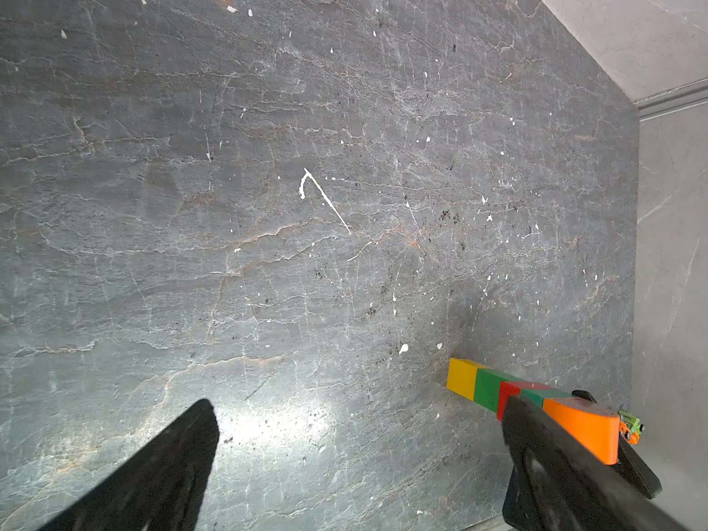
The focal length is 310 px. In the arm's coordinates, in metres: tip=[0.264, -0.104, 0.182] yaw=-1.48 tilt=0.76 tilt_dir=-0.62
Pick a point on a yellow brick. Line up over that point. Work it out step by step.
Yellow brick: pixel (462, 368)
Spot straight below the gripper: (248, 332)
Offset right in the picture ≈ 0.223 m
Offset up in the picture ≈ -0.056 m
Picture right, in the arm's axes = (cos(yaw), sin(yaw)) = (cos(-1.48), sin(-1.48)) = (0.091, -0.996)
Picture up, in the arm's axes = (-sin(yaw), cos(yaw)) = (0.996, 0.091)
Move = offset right × picture right + offset up × picture up = 0.223 × (0.091, -0.996) + (-0.056) × (0.996, 0.091) = (-0.035, -0.227) m
Goal = tip + move = (0.264, -0.104) + (-0.035, -0.227) = (0.229, -0.331) m
Length of the move = √((-0.035)² + (-0.227)²) = 0.230 m
Lined up already (within 0.02 m)? 0.230 ≥ 0.02, so no
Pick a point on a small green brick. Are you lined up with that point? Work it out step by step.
Small green brick: pixel (490, 377)
Spot straight below the gripper: (248, 332)
Offset right in the picture ≈ 0.218 m
Offset up in the picture ≈ -0.055 m
Picture right, in the arm's axes = (cos(yaw), sin(yaw)) = (cos(-1.48), sin(-1.48)) = (0.091, -0.996)
Picture up, in the arm's axes = (-sin(yaw), cos(yaw)) = (0.996, 0.091)
Move = offset right × picture right + offset up × picture up = 0.218 × (0.091, -0.996) + (-0.055) × (0.996, 0.091) = (-0.035, -0.222) m
Goal = tip + move = (0.264, -0.104) + (-0.035, -0.222) = (0.229, -0.326) m
Length of the move = √((-0.035)² + (-0.222)²) = 0.225 m
Lined up (within 0.02 m)? 0.225 ≥ 0.02, so no
